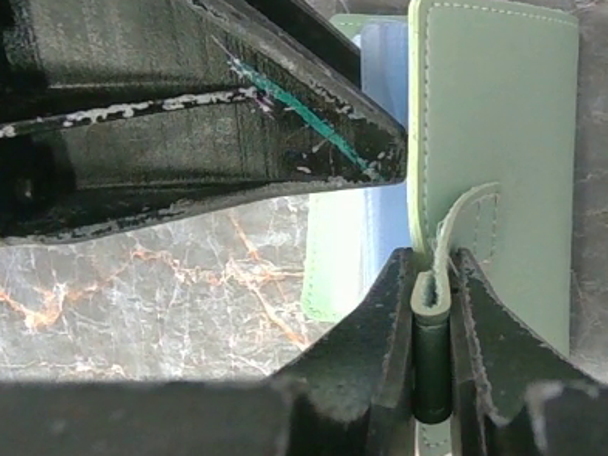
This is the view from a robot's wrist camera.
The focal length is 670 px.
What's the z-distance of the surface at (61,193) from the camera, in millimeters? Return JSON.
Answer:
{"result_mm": 145}
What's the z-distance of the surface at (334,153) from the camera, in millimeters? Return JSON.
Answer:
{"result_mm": 141}
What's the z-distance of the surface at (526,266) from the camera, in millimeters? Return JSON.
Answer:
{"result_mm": 166}
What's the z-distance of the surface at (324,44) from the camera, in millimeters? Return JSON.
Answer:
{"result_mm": 157}
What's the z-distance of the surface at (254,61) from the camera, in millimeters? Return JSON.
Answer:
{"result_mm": 130}
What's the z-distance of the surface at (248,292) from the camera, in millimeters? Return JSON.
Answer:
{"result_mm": 265}
